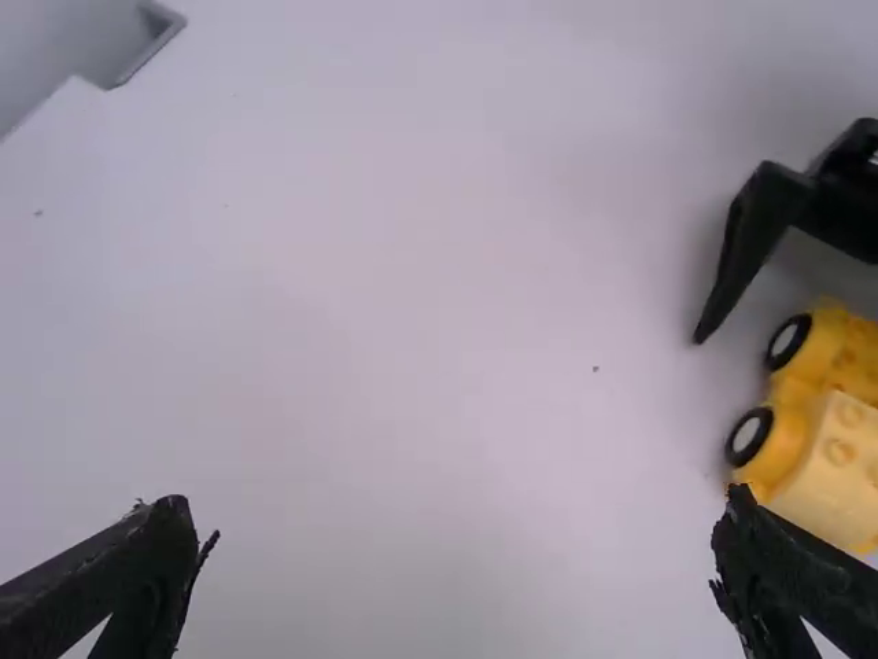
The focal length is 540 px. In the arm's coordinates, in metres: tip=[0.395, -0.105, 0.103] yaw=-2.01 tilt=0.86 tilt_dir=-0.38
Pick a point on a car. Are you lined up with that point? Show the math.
Car: pixel (833, 457)
Where the gripper would land if lowered vertically: (476, 546)
Error right in the picture ≈ 0.131 m
Error up in the picture ≈ 0.027 m
Picture right, in the arm's axes = (cos(yaw), sin(yaw)) = (cos(-2.01), sin(-2.01)) = (-0.425, -0.905)
Picture up, in the arm's axes = (-sin(yaw), cos(yaw)) = (0.905, -0.425)
Move = error right × picture right + error up × picture up = 0.131 × (-0.425, -0.905) + 0.027 × (0.905, -0.425) = (-0.031, -0.130) m
Target = tip + move = (0.395, -0.105) + (-0.031, -0.130) = (0.364, -0.235) m
Distance to move = √((-0.031)² + (-0.130)²) = 0.134 m
Lined up (within 0.02 m)? 0.134 ≥ 0.02, so no
